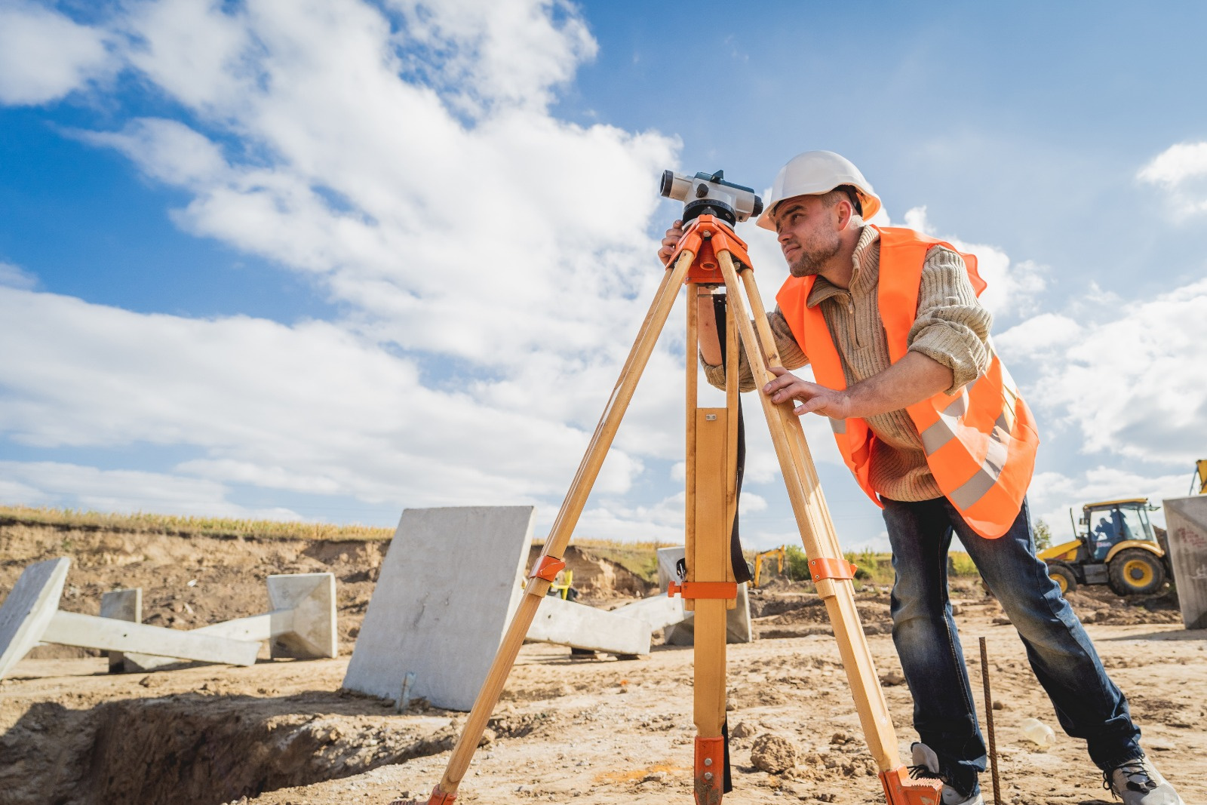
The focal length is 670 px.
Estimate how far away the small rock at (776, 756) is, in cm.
272.3
